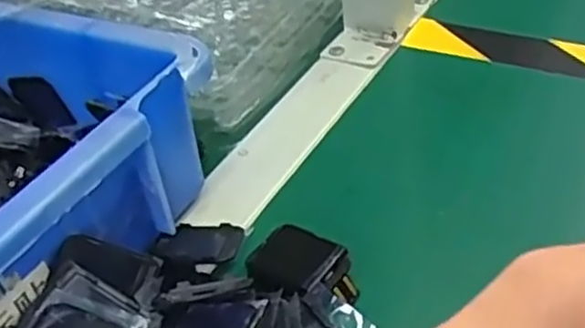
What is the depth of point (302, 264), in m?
0.301
